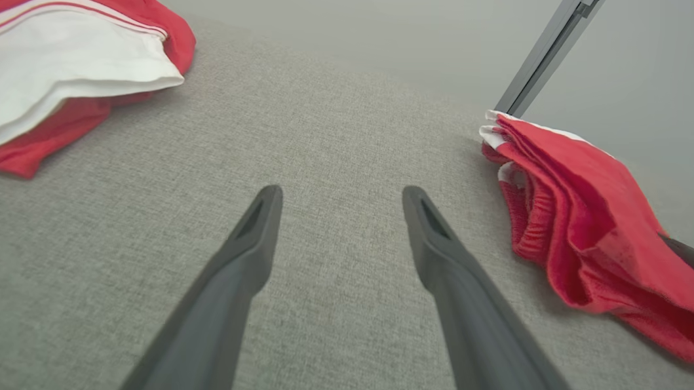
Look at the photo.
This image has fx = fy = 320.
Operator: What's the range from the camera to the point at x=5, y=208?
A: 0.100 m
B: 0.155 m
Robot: B
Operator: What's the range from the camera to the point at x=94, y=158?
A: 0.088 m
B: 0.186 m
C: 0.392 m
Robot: B
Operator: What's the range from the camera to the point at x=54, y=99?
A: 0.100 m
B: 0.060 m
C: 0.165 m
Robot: C
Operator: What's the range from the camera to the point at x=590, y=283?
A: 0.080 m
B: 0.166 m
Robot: B
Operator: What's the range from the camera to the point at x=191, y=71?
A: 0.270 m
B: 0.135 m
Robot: A
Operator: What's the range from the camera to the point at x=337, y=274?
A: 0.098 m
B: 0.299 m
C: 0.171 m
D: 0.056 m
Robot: C
